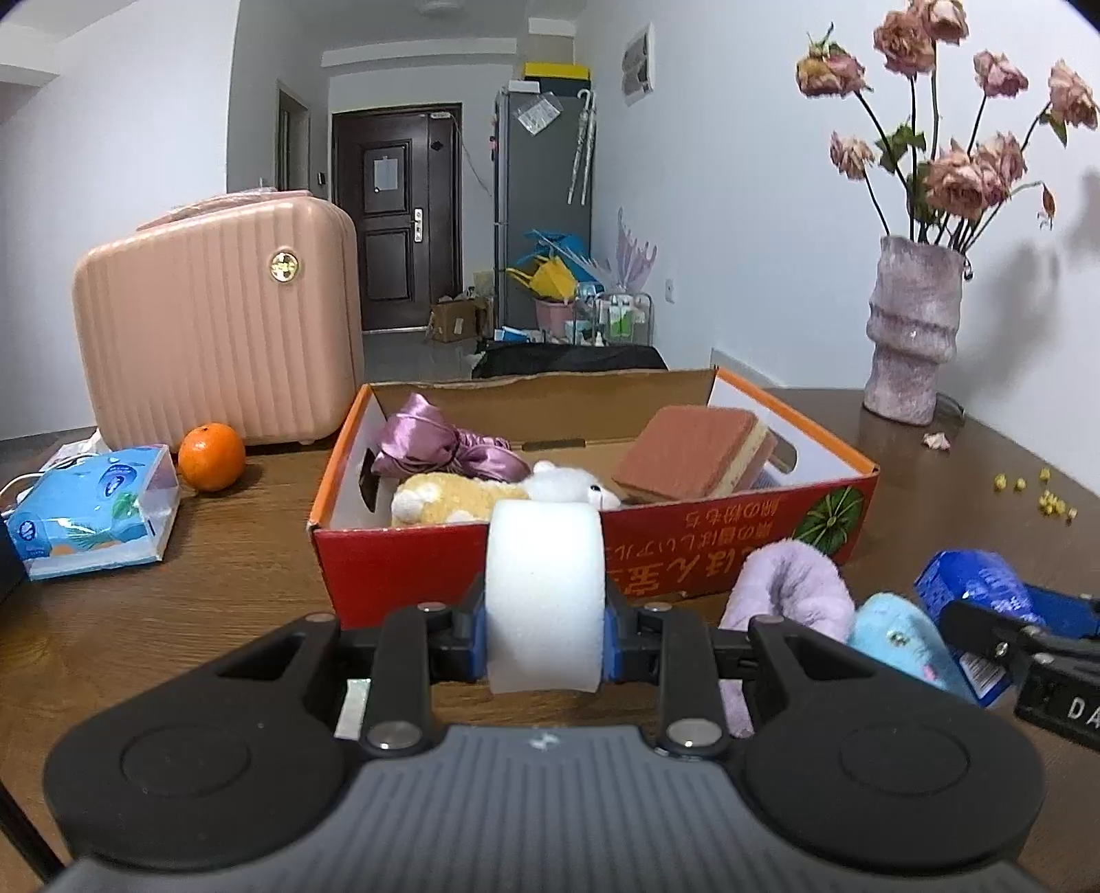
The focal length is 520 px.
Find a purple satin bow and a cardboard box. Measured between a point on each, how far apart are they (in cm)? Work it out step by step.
Purple satin bow: pixel (418, 442), depth ≈ 33.3 cm
Cardboard box: pixel (452, 321), depth ≈ 402.8 cm
Gap in the image plane ≈ 130.2 cm
Depth gap = 402.8 − 33.3 = 369.5 cm
Straight-line distance = √(gap in the image plane² + depth gap²) = √(130.2² + 369.5²) = 391.8 cm
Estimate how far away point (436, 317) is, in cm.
402.8
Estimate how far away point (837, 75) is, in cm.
29.7
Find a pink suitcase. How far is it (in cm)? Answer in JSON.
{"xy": [223, 311], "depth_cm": 37.5}
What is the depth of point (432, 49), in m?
3.17
